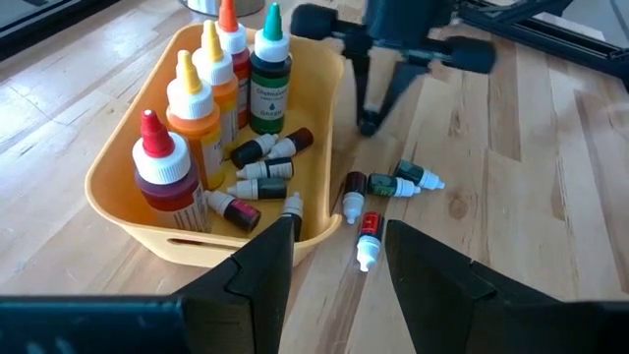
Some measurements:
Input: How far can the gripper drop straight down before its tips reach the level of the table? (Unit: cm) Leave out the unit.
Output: 14.2
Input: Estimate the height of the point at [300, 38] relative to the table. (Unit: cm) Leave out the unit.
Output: 8.0
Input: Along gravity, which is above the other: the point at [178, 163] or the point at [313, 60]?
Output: point at [178, 163]
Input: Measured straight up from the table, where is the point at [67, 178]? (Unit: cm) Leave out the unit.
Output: 0.0
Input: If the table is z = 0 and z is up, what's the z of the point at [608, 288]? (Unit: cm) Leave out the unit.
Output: 0.0
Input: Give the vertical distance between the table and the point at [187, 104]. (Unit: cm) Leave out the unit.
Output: 9.6
